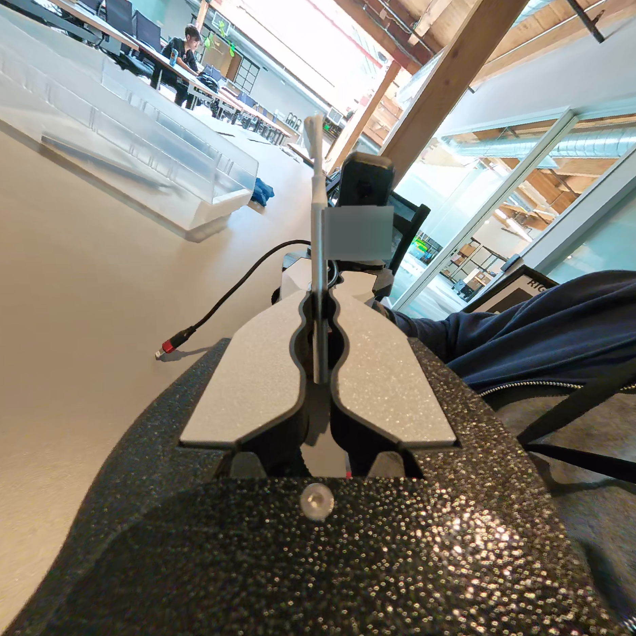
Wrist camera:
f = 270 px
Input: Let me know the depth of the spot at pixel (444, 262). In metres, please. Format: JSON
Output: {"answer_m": 2.99}
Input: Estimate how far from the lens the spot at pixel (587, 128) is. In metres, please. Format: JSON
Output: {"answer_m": 2.88}
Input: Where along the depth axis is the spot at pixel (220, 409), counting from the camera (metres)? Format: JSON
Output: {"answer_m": 0.07}
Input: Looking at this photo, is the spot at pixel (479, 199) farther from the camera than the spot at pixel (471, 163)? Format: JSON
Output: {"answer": false}
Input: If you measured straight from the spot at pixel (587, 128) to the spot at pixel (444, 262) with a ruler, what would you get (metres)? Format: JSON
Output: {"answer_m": 2.06}
